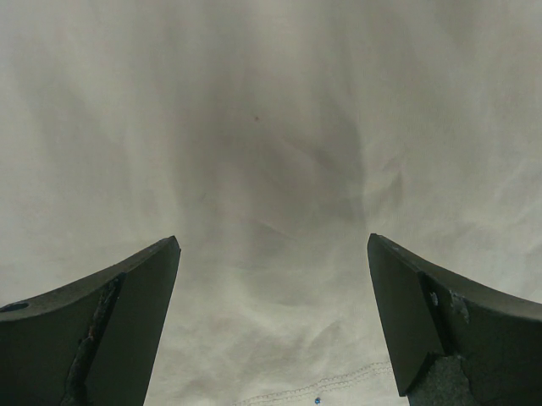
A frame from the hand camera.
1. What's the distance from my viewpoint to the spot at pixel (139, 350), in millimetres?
about 106 millimetres
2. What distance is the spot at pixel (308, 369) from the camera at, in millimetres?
about 194 millimetres
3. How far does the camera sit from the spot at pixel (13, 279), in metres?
about 0.181 metres
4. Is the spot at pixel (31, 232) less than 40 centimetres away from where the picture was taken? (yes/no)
yes
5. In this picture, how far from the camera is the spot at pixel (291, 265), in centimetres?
about 17.5 centimetres
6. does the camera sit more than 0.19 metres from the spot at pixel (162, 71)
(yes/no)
no
